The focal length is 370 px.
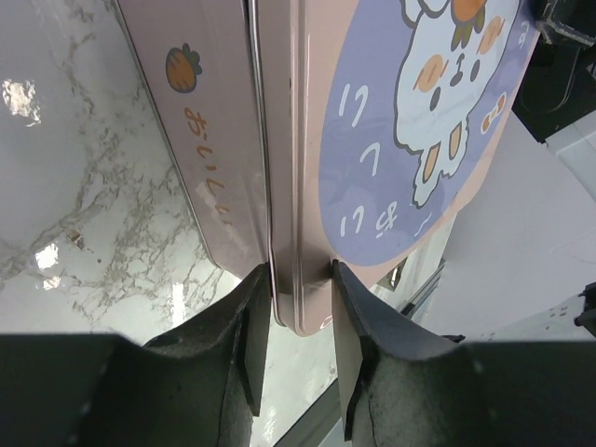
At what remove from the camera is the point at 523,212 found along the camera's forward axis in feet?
2.352

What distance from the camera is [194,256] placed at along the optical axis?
184 millimetres

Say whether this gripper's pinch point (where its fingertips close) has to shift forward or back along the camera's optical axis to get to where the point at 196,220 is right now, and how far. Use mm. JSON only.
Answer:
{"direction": "forward", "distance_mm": 21}

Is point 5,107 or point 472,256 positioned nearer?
point 5,107

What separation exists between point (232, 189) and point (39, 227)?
0.065m

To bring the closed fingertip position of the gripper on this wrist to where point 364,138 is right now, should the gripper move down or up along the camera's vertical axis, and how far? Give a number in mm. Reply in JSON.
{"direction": "up", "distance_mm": 48}

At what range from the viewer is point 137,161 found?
14.0 cm

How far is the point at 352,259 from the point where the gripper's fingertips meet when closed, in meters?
0.026

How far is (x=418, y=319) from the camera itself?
0.816 m

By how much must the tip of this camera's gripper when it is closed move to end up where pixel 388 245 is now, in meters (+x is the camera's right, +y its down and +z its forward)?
(0.045, -0.008, 0.036)

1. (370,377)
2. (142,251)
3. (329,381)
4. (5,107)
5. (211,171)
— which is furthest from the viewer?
(329,381)

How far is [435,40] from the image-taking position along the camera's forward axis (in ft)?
0.429

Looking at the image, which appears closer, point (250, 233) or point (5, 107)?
point (5, 107)

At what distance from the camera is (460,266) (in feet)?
2.710

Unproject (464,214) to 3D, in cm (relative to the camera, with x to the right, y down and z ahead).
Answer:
(34.6, -2.2, 78.2)

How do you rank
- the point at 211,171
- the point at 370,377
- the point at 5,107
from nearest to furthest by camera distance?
the point at 370,377 < the point at 5,107 < the point at 211,171

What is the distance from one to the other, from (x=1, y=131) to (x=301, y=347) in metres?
0.290

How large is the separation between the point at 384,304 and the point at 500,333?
480mm

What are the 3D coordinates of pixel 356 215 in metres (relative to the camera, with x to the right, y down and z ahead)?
(0.021, -0.004, 0.146)

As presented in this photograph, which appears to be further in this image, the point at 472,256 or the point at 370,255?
the point at 472,256

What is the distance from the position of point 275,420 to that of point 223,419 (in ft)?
1.085

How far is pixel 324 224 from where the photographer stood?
13.2 centimetres

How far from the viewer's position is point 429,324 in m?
0.911

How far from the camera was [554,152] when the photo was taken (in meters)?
0.313

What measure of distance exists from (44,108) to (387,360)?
0.120m

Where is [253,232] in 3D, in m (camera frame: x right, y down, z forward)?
(-0.019, 0.003, 0.141)

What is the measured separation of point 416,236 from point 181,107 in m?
0.145
